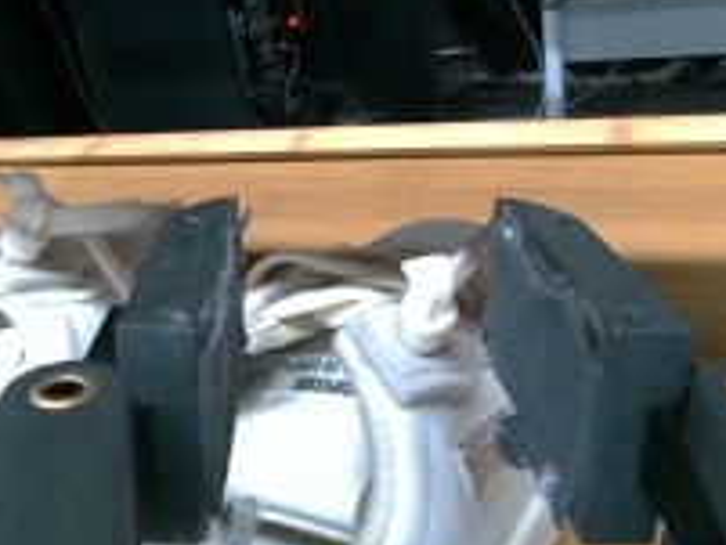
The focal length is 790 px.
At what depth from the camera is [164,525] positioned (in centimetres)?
7.2

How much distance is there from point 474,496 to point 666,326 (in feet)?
0.18

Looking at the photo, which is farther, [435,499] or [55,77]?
[55,77]

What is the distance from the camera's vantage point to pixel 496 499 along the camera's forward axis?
12.1 cm

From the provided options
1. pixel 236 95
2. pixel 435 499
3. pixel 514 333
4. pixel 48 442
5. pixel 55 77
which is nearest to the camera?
pixel 48 442

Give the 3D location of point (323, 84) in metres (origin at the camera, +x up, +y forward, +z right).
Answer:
(0.516, 2.117, -0.111)

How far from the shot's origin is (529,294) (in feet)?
0.29

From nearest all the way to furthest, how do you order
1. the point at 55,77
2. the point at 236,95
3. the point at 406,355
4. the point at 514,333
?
1. the point at 514,333
2. the point at 406,355
3. the point at 55,77
4. the point at 236,95

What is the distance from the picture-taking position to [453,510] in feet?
0.38

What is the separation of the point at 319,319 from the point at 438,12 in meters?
2.05

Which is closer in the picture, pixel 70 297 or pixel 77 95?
pixel 70 297

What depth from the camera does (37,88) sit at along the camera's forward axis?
4.882 feet

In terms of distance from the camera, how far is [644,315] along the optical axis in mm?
76

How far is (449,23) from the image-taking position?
2.06 m

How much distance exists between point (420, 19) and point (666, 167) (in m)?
1.54

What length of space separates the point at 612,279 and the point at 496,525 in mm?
51

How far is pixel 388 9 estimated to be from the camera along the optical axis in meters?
1.81

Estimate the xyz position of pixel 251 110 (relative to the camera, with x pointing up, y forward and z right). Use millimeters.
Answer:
(372, 1756, -257)

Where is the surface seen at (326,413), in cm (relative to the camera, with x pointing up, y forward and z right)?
(-2.3, 13.3, -0.6)

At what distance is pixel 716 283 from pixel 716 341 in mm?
24

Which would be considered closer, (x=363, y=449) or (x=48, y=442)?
(x=48, y=442)

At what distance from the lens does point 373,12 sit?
187.6 centimetres

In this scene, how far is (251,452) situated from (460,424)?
3.4 cm
